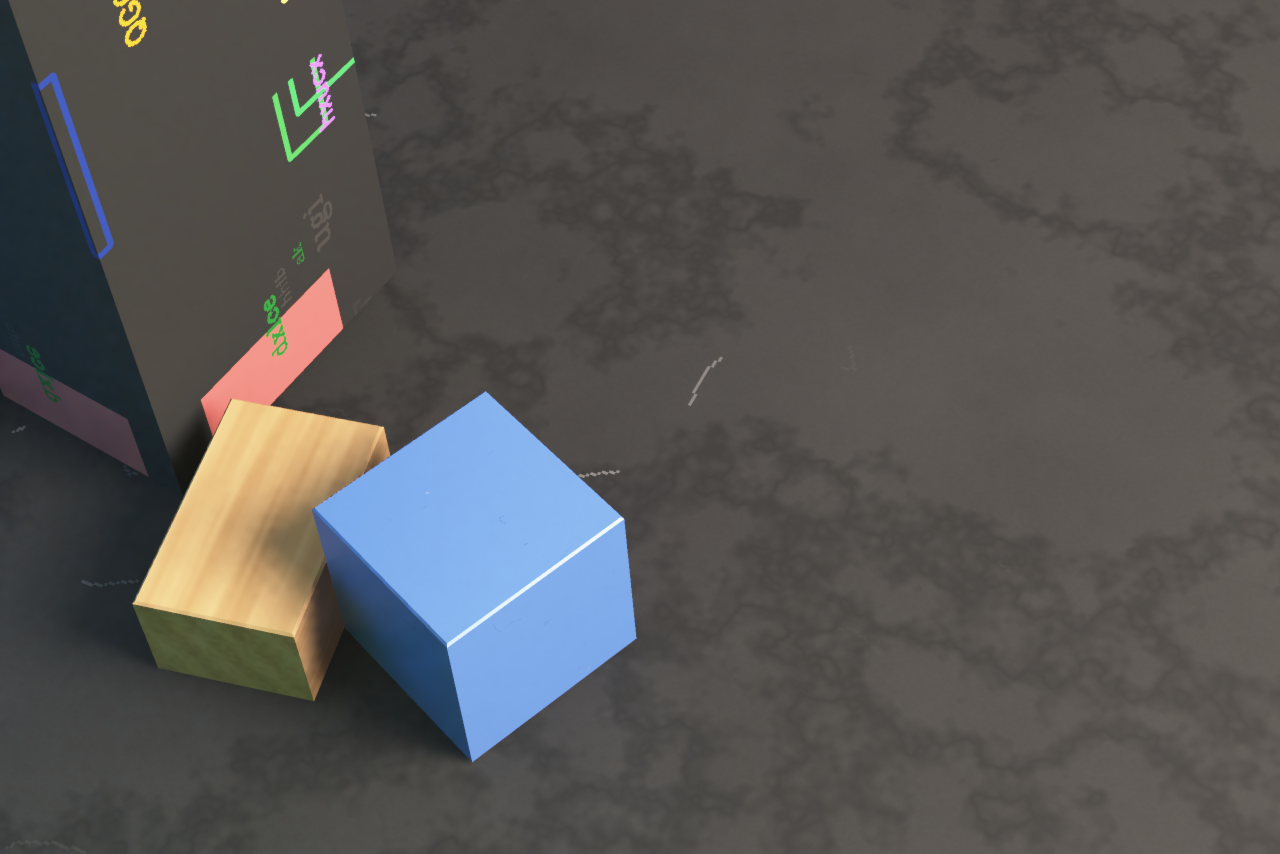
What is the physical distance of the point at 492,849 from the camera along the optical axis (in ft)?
1.435

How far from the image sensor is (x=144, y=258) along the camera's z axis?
0.445m

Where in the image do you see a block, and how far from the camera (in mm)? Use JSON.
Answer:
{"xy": [255, 552], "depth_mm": 453}

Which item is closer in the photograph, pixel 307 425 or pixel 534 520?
pixel 534 520

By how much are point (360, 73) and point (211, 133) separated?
0.128m

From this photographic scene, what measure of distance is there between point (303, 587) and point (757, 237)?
14.3cm

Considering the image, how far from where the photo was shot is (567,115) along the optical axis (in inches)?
21.91

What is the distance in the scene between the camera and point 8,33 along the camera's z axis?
15.40 inches

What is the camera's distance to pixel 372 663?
0.464 m

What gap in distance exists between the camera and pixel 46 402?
499 mm

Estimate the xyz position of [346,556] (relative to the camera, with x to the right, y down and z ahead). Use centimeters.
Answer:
(-5.5, 2.4, 43.6)

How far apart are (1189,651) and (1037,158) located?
0.136 meters

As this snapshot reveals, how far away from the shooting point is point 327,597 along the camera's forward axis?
17.94 inches

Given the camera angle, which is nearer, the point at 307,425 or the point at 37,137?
the point at 37,137

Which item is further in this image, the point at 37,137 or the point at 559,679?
the point at 559,679

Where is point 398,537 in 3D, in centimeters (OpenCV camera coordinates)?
(-4.5, 2.0, 43.2)

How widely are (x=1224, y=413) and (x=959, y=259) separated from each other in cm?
6.9

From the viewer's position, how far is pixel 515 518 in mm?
433
